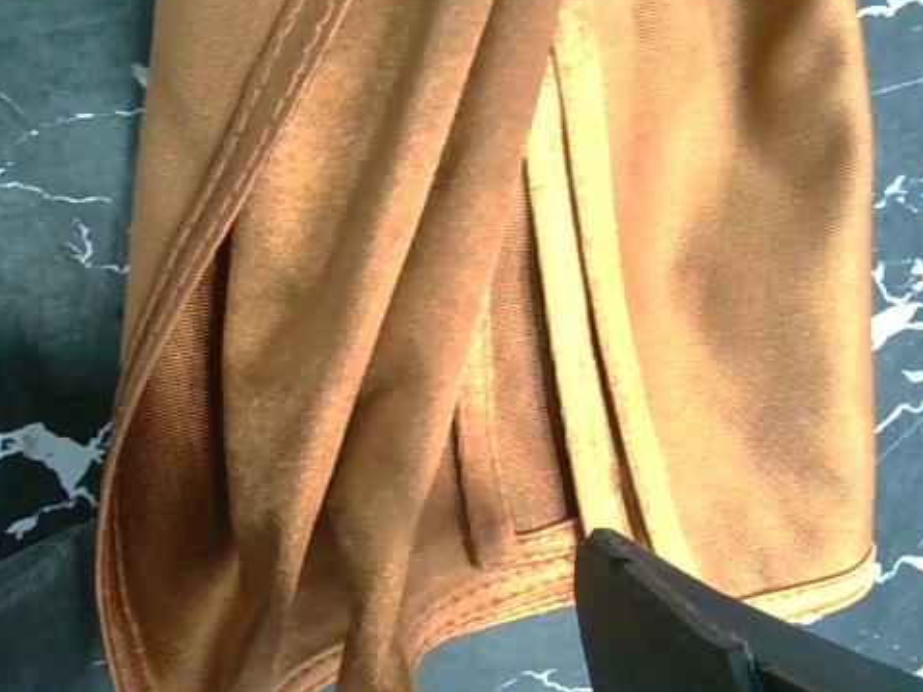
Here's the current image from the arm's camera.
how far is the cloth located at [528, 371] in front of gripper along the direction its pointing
About 36 mm
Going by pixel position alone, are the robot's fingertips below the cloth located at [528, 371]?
Yes
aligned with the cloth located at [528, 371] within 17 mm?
No
